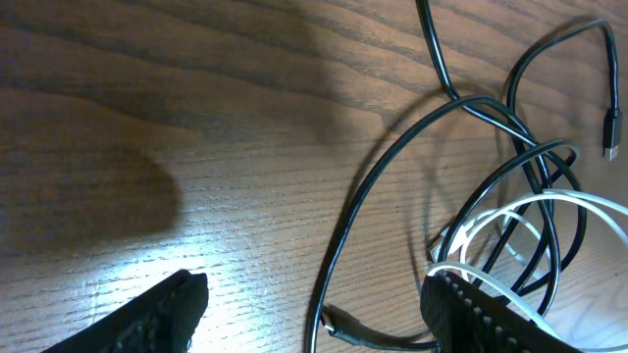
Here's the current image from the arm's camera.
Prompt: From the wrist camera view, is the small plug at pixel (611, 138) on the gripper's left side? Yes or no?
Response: No.

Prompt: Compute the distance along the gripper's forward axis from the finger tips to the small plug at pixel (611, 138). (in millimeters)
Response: I'd say 185 millimeters.

